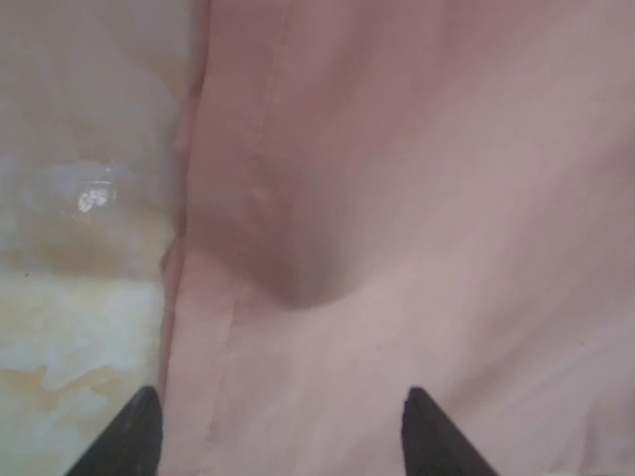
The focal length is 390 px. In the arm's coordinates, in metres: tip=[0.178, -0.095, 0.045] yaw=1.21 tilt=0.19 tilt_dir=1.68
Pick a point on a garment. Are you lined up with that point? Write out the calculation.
Garment: at (513, 134)
Going straight down, the gripper lands at: (256, 306)
Offset right in the image ≈ 0.073 m
Offset up in the image ≈ 0.055 m
Image right, in the arm's axes = (cos(yaw), sin(yaw)) = (cos(1.21), sin(1.21)) = (0.353, 0.936)
Image up, in the arm's axes = (-sin(yaw), cos(yaw)) = (-0.936, 0.353)
Move = offset right × image right + offset up × image up = 0.073 × (0.353, 0.936) + 0.055 × (-0.936, 0.353) = (-0.026, 0.088) m
New position = tip + move = (0.178, -0.095) + (-0.026, 0.088) = (0.152, -0.007) m
Distance to move = √((-0.026)² + 0.088²) = 0.092 m
Lined up (within 0.02 m)? 0.092 ≥ 0.02, so no
